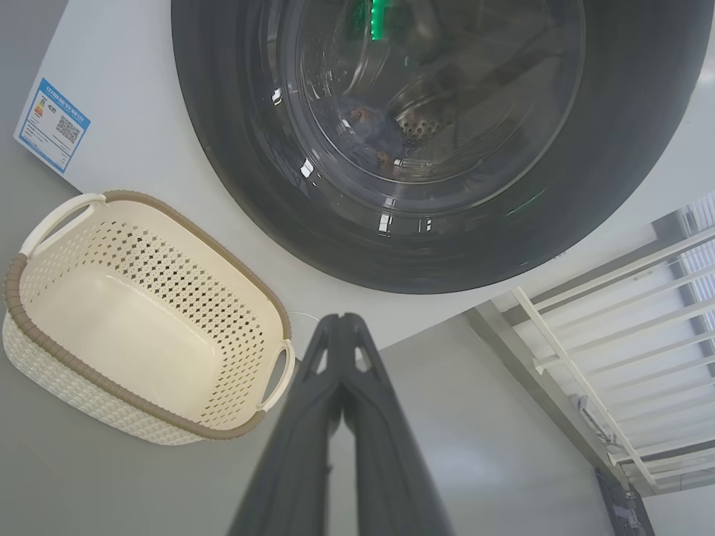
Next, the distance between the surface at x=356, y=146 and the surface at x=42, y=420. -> 0.445 m
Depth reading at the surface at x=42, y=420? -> 0.350 m
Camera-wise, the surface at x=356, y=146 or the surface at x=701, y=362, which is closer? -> the surface at x=356, y=146
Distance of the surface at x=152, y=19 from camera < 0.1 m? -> no
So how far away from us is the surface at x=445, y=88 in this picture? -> 0.386 m
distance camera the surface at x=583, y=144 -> 0.349 m
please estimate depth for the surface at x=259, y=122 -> 0.373 m
